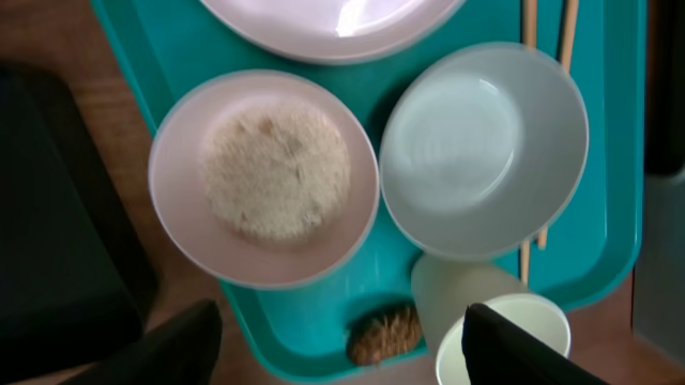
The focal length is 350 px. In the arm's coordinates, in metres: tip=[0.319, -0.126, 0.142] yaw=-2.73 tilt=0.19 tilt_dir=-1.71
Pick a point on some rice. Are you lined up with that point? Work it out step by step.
Rice: at (276, 156)
Going straight down, the gripper lands at: (321, 188)
Error right in the picture ≈ -0.027 m
Error up in the picture ≈ 0.020 m
Picture right, in the arm's axes = (cos(yaw), sin(yaw)) = (cos(-2.73), sin(-2.73)) = (-0.916, -0.400)
Picture up, in the arm's axes = (-sin(yaw), cos(yaw)) = (0.400, -0.916)
Move = error right × picture right + error up × picture up = -0.027 × (-0.916, -0.400) + 0.020 × (0.400, -0.916) = (0.033, -0.008) m
Target = tip + move = (0.319, -0.126) + (0.033, -0.008) = (0.352, -0.134) m
Distance to move = √(0.033² + (-0.008)²) = 0.034 m
Lined up (within 0.02 m)? 0.034 ≥ 0.02, so no
